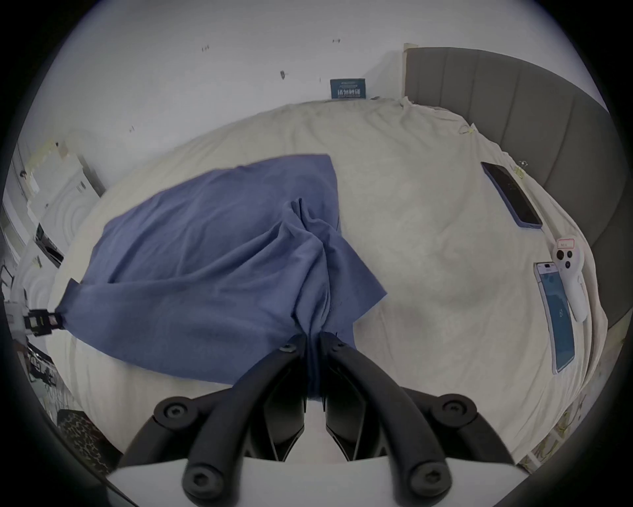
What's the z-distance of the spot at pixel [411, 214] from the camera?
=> 20.2 centimeters.
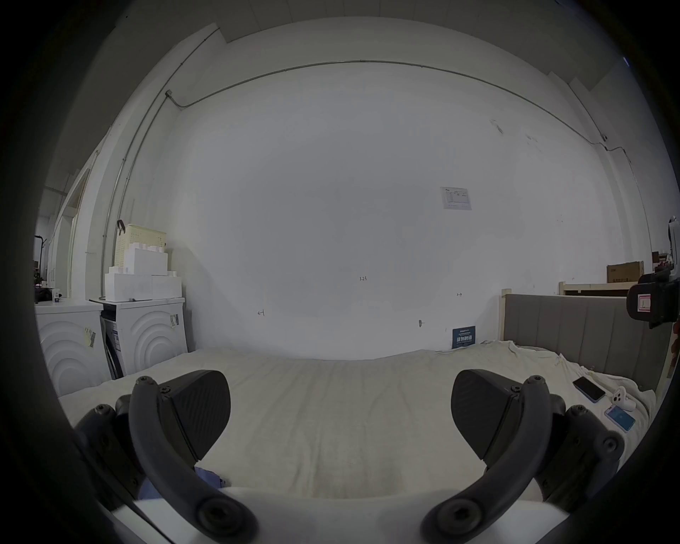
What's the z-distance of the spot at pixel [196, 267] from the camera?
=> 125.3 centimeters.
